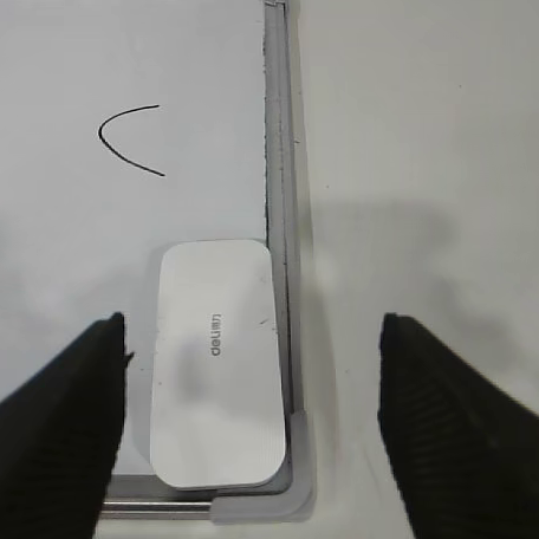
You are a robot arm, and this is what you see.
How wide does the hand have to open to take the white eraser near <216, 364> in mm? Roughly 60 mm.
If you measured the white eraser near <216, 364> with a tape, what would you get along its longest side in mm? Roughly 132 mm.
